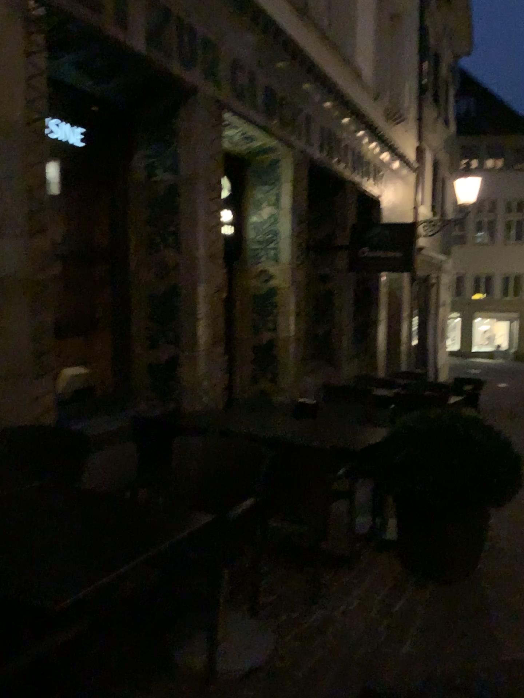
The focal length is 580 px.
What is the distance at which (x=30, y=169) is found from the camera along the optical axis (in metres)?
2.82

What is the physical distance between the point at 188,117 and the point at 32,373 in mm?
2224

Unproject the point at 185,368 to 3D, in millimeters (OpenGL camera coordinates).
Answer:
(-550, -196, -4254)

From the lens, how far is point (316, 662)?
234 centimetres

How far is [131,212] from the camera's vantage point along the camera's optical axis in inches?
169

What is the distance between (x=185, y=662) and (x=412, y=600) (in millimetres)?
1277

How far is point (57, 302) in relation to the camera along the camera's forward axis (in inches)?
175

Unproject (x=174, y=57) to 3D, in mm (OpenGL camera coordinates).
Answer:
(-587, 1937, -3967)

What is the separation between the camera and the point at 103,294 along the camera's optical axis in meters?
4.52

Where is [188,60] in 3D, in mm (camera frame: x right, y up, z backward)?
(-519, 2014, -4164)

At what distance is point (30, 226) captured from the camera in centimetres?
287

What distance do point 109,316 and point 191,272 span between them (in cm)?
80

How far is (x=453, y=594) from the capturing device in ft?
9.82

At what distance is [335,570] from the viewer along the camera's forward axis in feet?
10.5

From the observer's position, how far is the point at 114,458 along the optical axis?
388cm
